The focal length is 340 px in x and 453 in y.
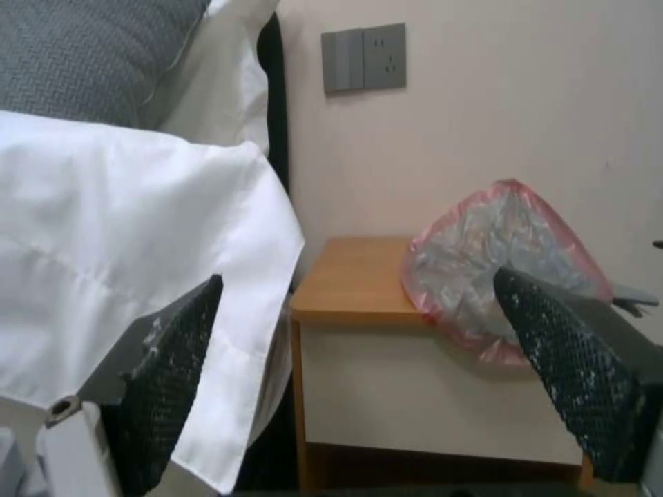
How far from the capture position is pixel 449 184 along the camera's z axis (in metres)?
0.72

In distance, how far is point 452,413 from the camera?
465 mm

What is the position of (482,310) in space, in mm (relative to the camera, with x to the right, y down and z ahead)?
(184, 54, 411)

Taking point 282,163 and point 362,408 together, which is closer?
point 362,408

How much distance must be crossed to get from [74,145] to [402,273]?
0.41m

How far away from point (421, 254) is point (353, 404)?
0.20m

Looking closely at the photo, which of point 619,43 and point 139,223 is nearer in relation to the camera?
point 139,223

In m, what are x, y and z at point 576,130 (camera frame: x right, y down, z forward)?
(0.485, -0.182, 0.661)

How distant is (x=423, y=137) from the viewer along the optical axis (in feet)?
2.33

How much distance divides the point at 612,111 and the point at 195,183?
0.80 m

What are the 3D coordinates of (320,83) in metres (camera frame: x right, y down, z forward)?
(-0.025, -0.272, 0.720)

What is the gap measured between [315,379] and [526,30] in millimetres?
629

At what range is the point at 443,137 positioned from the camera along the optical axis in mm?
702

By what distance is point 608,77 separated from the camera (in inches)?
25.04

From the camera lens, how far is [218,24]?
581 mm

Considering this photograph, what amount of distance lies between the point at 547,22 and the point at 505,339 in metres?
0.50

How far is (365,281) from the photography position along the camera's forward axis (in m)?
0.53

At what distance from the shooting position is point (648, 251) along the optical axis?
2.246 feet

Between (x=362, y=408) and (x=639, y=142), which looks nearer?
(x=362, y=408)

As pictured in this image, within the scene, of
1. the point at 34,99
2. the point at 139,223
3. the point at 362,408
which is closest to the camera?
the point at 139,223

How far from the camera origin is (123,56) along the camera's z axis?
0.41 meters

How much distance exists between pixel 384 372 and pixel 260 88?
1.452ft

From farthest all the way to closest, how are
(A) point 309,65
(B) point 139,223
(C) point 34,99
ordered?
1. (A) point 309,65
2. (C) point 34,99
3. (B) point 139,223
